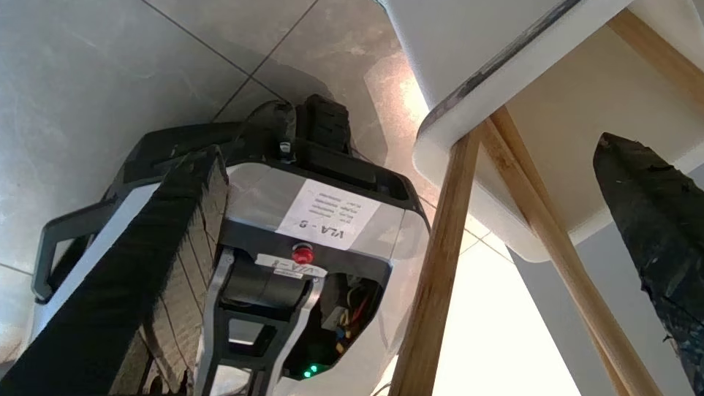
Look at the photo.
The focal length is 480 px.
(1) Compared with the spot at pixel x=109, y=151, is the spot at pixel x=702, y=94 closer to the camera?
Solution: Yep
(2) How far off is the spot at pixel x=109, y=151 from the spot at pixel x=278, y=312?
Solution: 37.5 centimeters
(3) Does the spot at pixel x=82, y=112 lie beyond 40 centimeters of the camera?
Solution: Yep
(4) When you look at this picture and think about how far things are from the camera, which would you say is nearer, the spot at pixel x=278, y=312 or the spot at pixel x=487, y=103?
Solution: The spot at pixel x=487, y=103
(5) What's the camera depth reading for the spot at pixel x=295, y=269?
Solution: 66.8 centimeters
